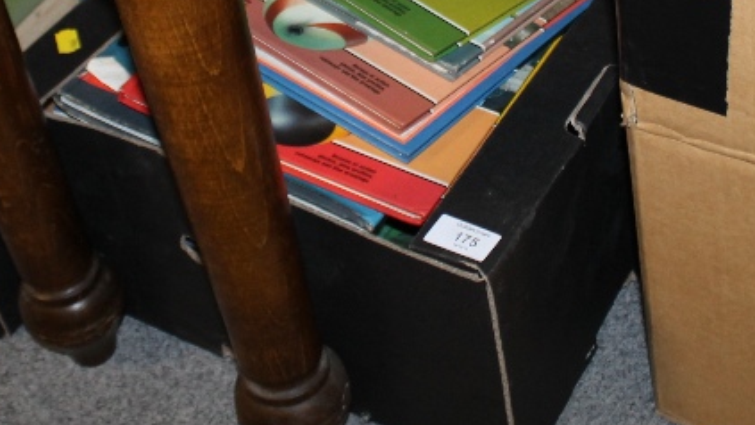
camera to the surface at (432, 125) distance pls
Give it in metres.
Around 1.43 m.

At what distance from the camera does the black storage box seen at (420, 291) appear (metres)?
Around 1.38 m.

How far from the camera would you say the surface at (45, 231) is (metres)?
Around 1.51 m.

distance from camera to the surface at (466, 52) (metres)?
Around 1.45 m.

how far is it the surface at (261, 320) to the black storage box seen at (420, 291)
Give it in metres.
Around 0.11 m.

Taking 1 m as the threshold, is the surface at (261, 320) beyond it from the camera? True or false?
True.

